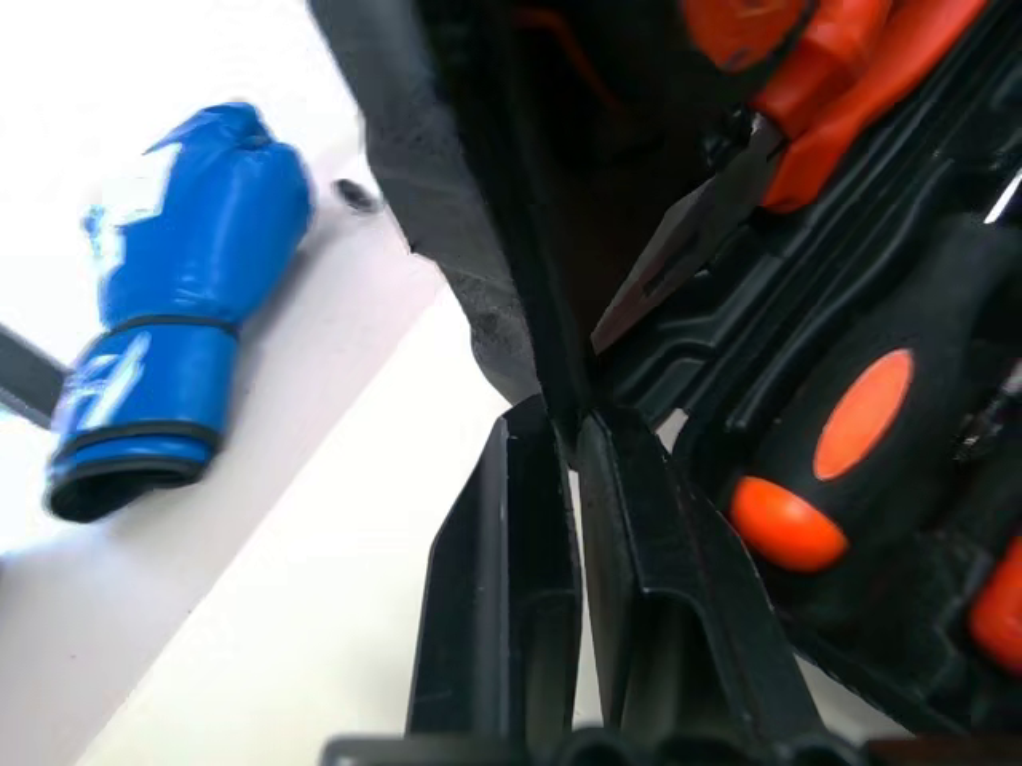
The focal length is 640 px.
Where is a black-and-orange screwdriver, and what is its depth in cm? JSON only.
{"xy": [874, 418], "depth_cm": 11.0}
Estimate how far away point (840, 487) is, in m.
0.108
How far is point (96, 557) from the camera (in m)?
0.250
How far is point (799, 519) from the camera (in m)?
0.106
